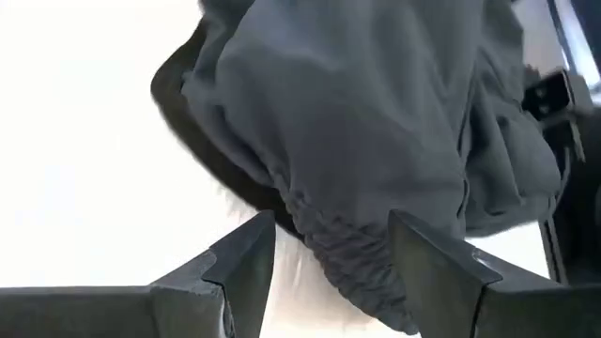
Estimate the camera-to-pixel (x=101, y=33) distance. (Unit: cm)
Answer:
22.6 cm
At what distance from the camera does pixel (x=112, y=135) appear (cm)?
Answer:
20.2 cm
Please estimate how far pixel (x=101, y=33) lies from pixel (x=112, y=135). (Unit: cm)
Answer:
8.6 cm
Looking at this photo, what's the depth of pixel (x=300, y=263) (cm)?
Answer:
20.6 cm
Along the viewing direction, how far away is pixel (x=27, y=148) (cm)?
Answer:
18.6 cm
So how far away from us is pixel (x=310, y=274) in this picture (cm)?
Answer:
20.5 cm
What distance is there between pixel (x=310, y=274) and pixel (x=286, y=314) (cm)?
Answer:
2.9 cm
